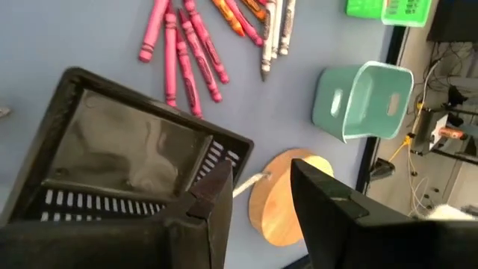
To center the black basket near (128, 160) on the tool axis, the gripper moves 111mm left and 45mm down.
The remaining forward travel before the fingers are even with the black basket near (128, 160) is 102mm.
